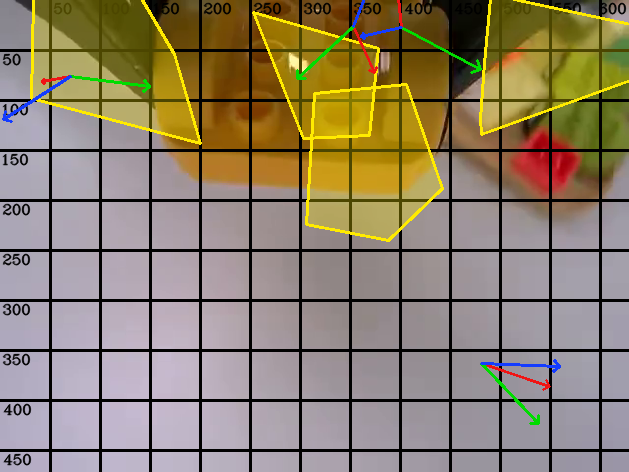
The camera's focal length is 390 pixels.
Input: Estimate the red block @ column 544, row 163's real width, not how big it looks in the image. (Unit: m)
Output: 0.036 m
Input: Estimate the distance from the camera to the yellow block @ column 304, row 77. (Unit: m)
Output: 0.074 m
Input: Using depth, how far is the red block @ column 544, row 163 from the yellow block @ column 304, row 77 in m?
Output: 0.225 m
